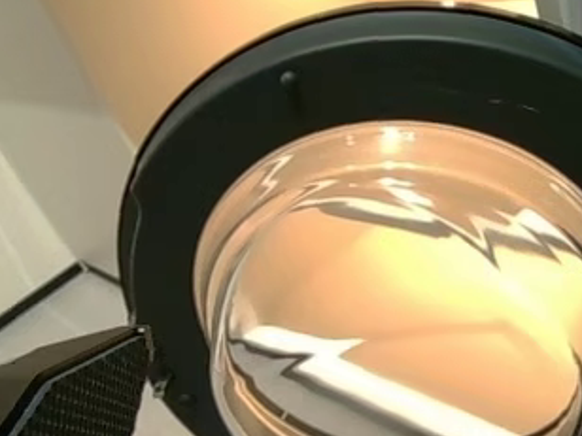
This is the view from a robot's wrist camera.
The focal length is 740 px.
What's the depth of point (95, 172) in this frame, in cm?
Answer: Somewhere near 135.9cm.
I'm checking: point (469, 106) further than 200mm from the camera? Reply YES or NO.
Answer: YES.
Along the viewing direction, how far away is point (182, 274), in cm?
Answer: Point (182, 274) sits about 52.6cm away.
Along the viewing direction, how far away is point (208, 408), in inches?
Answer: Around 23.1in.
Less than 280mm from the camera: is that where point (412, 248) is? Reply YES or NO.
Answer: NO.
